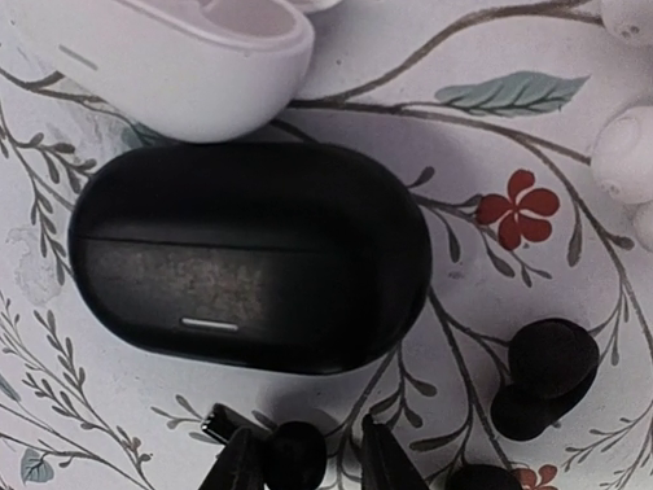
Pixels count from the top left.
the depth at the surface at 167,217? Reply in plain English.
From the lens, the surface at 167,217 is about 6.6 centimeters away.

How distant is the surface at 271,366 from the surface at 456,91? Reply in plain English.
The 3D distance between the surface at 456,91 and the surface at 271,366 comes to 5.8 centimeters.

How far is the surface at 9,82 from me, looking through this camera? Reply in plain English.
The camera is separated from the surface at 9,82 by 8.7 centimeters.

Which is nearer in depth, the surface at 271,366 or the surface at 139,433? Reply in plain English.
Of the surface at 271,366 and the surface at 139,433, the shallower in depth is the surface at 271,366.

